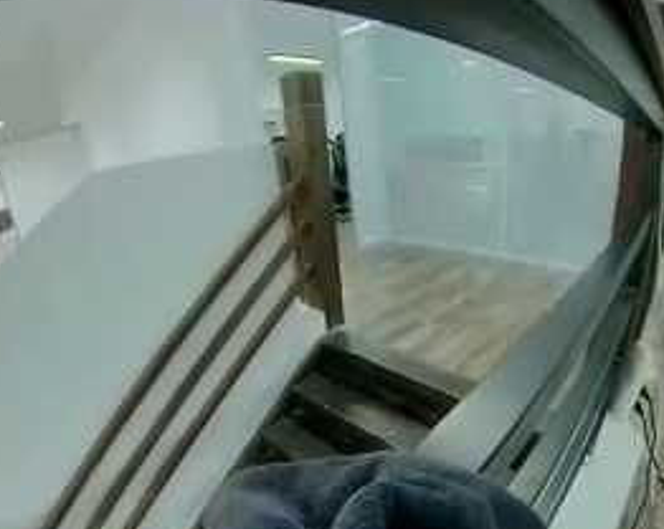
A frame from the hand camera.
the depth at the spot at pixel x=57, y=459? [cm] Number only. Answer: 122
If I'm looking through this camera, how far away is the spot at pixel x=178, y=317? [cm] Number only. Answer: 156
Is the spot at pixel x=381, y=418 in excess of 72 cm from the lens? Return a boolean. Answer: True
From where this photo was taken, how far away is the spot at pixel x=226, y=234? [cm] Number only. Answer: 168
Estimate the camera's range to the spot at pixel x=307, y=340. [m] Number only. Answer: 1.99
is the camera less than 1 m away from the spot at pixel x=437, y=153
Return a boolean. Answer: False
